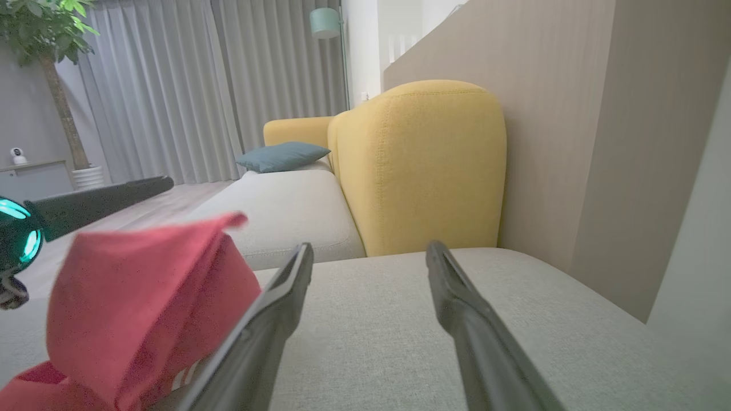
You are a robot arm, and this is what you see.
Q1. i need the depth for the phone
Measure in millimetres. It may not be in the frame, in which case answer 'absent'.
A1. absent

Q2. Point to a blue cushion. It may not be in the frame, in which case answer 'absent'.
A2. (283, 156)

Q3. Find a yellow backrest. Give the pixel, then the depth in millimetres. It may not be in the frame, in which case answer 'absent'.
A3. (422, 165), 565 mm

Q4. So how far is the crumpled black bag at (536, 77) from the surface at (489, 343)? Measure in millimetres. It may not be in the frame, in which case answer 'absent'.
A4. absent

